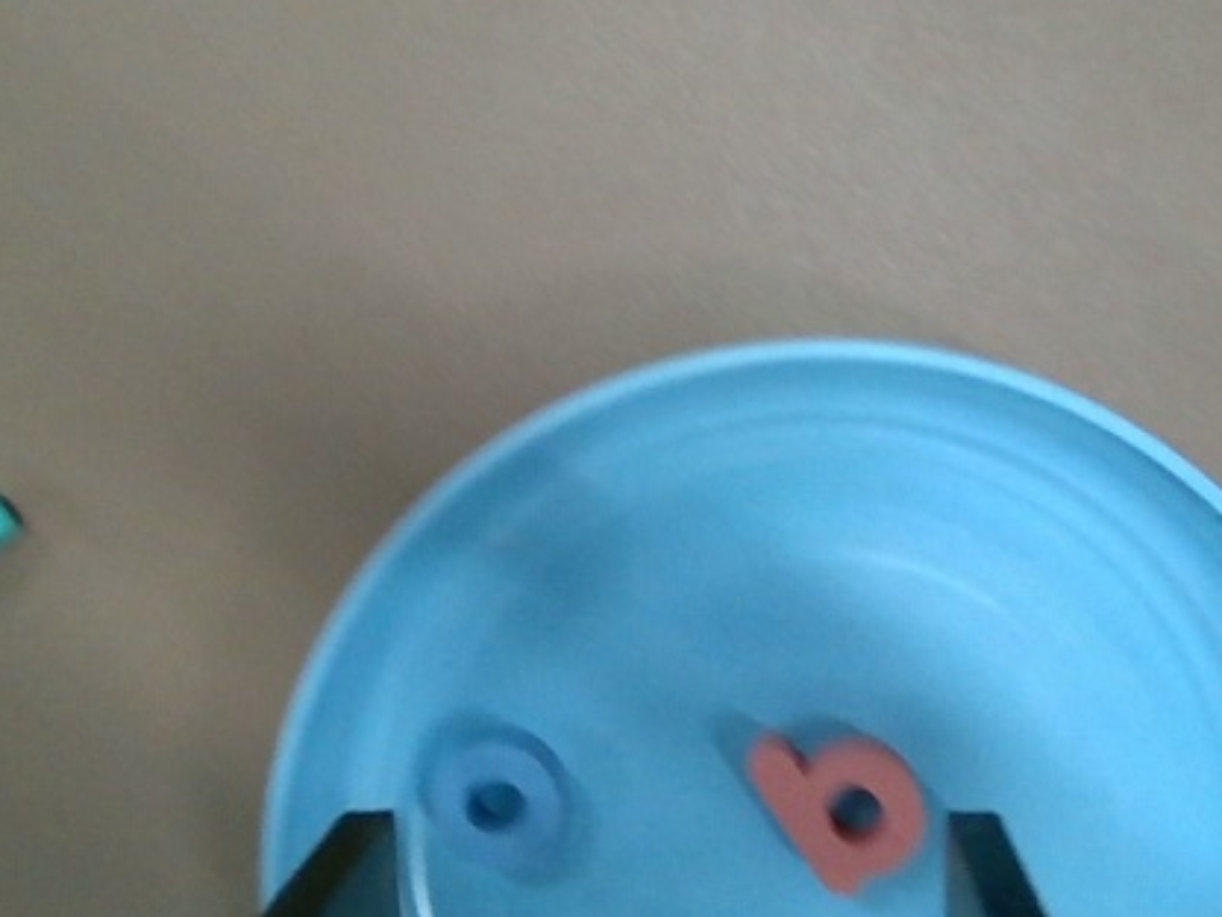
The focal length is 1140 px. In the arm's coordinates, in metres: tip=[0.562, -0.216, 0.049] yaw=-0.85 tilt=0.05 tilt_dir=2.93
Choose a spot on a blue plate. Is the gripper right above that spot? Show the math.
Blue plate: at (915, 548)
Spot straight below the gripper: (700, 715)
Error right in the picture: about 0.040 m
Error up in the picture: about 0.032 m
Picture right, in the arm's axes = (cos(yaw), sin(yaw)) = (cos(-0.85), sin(-0.85)) = (0.660, -0.751)
Picture up, in the arm's axes = (-sin(yaw), cos(yaw)) = (0.751, 0.660)
Move = error right * picture right + error up * picture up = 0.040 * (0.660, -0.751) + 0.032 * (0.751, 0.660) = (0.050, -0.009) m
New position = tip + move = (0.562, -0.216) + (0.050, -0.009) = (0.612, -0.225) m
Distance to move = sqrt(0.050^2 + (-0.009)^2) = 0.051 m
Lined up (within 0.02 m)? 0.051 >= 0.02, so no
